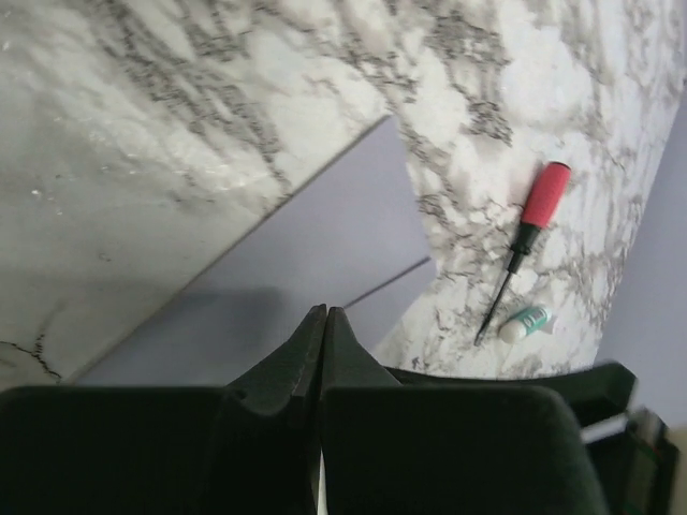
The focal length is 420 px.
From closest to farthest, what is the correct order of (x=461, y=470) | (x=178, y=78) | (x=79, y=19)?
(x=461, y=470) → (x=79, y=19) → (x=178, y=78)

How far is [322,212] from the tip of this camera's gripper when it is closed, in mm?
59

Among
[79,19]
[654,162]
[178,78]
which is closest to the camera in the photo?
[79,19]

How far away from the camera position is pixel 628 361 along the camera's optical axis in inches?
28.06

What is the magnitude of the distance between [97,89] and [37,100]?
0.015m

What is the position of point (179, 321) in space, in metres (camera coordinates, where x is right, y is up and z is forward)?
(-0.061, -0.021, 0.154)

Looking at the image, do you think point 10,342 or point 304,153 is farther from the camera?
point 304,153

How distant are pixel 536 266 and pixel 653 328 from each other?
45.6 centimetres

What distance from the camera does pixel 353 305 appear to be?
0.222 meters

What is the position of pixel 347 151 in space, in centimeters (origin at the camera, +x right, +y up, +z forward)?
(0.0, 5.1, 19.2)

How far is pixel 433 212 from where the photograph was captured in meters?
0.255

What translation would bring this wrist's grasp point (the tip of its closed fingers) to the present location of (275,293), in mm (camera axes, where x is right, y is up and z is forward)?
(-24, 6, 33)

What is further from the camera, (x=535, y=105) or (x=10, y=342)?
(x=535, y=105)

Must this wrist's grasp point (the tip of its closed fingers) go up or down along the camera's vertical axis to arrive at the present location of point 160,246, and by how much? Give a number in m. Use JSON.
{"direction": "up", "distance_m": 0.024}

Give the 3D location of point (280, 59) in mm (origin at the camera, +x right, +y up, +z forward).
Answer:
(-25, 76, 157)

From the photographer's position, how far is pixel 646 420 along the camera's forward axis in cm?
15.2

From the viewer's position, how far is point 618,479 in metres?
0.132

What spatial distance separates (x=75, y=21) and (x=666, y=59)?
0.725 meters

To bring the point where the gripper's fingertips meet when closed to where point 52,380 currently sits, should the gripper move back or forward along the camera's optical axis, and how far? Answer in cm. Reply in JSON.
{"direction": "back", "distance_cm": 2.1}

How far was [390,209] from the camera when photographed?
0.224 meters

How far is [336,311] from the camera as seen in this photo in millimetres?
138

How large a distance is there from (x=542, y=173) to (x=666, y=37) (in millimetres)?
389

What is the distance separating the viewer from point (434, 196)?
25.1cm

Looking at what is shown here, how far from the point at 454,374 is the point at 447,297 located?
0.077 m

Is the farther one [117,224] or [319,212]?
[319,212]

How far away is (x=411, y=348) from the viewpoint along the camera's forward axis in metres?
0.276

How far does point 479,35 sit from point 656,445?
0.731 ft
